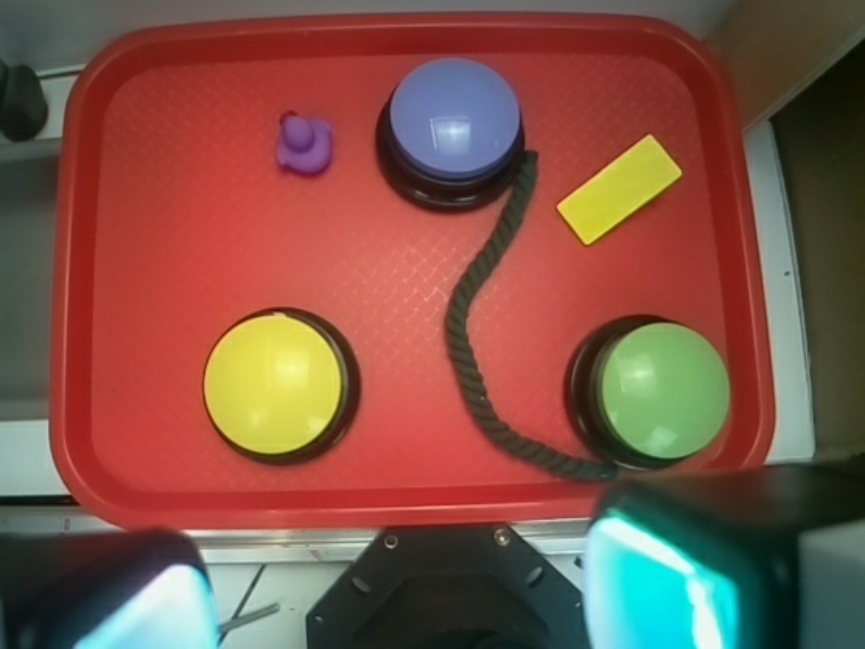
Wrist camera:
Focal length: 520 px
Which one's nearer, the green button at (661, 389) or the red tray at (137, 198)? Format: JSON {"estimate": "green button"}
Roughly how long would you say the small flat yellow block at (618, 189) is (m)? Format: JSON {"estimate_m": 0.07}
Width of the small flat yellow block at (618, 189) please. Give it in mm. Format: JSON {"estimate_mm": 32}
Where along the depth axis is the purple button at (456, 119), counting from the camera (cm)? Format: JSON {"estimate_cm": 28}
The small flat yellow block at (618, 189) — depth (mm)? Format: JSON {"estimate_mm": 296}
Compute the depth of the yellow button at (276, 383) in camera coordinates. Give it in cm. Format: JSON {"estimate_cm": 26}
